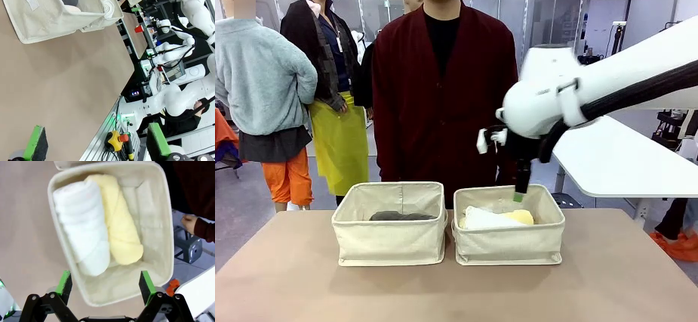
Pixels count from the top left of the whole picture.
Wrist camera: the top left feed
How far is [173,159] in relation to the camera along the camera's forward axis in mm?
96

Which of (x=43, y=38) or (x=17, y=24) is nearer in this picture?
(x=17, y=24)

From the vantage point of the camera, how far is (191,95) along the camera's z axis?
90.7 cm

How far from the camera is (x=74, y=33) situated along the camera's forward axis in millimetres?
621

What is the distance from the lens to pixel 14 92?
31.9 centimetres

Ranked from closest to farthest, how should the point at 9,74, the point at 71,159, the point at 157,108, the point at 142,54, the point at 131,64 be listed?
the point at 9,74 → the point at 71,159 → the point at 157,108 → the point at 131,64 → the point at 142,54

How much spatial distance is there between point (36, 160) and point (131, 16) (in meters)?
2.471

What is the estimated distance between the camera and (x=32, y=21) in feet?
1.157

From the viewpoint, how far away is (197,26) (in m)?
0.650

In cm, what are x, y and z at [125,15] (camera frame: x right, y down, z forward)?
(21.5, -76.7, 206.1)

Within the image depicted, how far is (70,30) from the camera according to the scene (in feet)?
1.732

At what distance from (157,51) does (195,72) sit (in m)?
1.809

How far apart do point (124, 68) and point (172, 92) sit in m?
0.303

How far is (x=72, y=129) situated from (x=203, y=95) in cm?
74.9

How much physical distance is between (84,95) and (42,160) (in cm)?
43.3

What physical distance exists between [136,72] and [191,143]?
79.98 inches

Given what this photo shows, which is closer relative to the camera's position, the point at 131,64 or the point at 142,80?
the point at 131,64

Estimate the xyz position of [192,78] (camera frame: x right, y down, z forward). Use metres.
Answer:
(1.951, -0.048, 3.885)

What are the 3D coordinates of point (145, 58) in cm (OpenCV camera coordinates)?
(45.2, -25.3, 214.0)

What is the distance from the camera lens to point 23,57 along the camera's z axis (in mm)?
369

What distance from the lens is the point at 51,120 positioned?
1.272ft

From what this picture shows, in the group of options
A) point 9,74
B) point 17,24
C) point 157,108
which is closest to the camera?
point 9,74

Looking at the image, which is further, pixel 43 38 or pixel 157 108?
pixel 157 108
